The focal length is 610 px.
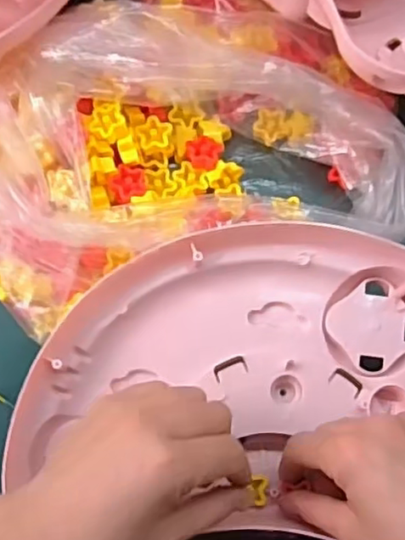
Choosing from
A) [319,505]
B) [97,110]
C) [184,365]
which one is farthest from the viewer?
[97,110]

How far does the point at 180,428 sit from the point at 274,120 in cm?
27.3

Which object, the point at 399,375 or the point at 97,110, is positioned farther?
the point at 97,110

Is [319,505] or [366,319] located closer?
[319,505]

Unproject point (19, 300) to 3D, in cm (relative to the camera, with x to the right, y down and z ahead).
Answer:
(-12.3, 2.1, 40.9)

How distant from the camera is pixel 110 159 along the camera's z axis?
1.473 ft

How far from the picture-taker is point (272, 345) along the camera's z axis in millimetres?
412

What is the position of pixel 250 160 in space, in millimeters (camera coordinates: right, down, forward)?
(37, -81, 489)

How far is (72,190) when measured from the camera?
1.396 feet

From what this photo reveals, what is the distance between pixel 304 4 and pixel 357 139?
10.1 cm

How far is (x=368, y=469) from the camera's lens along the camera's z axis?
1.008 ft

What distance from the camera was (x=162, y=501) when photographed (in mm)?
282

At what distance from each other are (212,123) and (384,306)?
0.187m

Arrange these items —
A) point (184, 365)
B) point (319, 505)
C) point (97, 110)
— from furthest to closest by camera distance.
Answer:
1. point (97, 110)
2. point (184, 365)
3. point (319, 505)

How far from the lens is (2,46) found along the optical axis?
0.433 meters

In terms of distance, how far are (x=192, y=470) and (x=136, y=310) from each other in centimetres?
14.8

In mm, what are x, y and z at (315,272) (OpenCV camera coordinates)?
(77, 3, 416)

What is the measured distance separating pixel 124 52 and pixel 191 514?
29.8 cm

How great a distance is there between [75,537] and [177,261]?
18.7cm

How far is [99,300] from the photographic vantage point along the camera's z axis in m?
0.391

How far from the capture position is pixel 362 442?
1.039 feet

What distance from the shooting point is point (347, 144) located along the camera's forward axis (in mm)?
449
